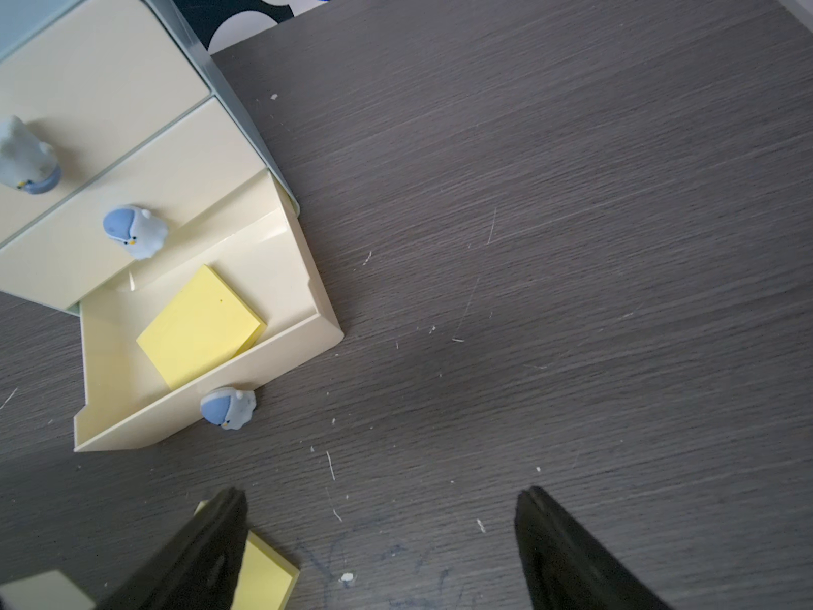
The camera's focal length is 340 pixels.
Q1. Where in the image can you see the drawer chest?
A1. 75,95

